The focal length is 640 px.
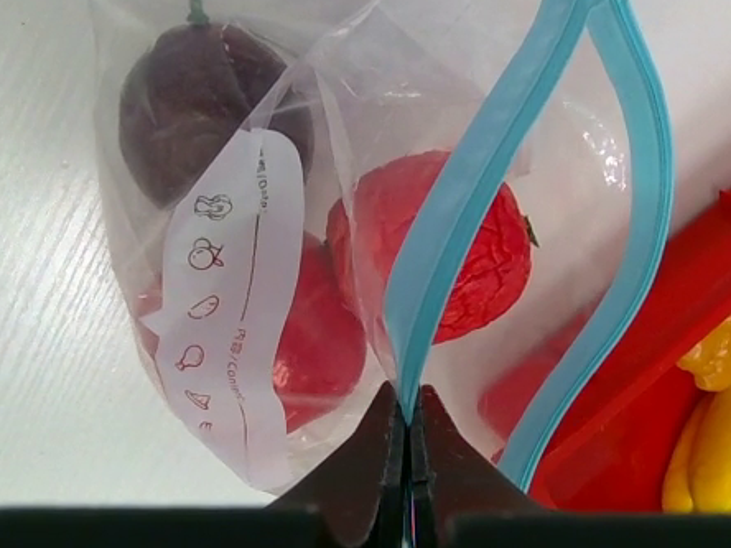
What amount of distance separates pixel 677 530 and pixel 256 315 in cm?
15.9

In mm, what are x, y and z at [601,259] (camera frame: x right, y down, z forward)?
(143, -9, 379)

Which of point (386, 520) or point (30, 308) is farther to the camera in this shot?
point (30, 308)

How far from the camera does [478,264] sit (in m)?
0.195

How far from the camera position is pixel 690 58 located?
0.349m

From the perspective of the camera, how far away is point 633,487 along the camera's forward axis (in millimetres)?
478

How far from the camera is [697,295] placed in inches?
13.37

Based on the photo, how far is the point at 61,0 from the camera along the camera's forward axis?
0.232 meters

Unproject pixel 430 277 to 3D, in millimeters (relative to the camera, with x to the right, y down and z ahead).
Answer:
(13, 1, 126)

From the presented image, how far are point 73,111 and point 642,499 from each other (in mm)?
476

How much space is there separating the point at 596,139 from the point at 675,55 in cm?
6.4

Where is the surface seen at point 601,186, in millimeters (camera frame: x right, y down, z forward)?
(134, -50, 358)

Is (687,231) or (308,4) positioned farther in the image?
(687,231)

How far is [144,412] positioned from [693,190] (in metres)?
0.341

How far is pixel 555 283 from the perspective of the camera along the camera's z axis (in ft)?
1.220

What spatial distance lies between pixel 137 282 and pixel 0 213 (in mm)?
53

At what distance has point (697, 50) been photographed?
13.77 inches

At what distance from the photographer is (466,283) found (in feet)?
0.638

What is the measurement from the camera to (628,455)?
0.459 meters

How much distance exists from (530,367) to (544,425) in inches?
7.80

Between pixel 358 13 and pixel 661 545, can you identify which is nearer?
pixel 661 545

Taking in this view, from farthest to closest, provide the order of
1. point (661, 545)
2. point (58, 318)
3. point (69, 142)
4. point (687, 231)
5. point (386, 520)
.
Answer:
point (687, 231) → point (58, 318) → point (69, 142) → point (386, 520) → point (661, 545)

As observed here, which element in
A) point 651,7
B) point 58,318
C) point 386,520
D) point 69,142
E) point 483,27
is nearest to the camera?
point 386,520
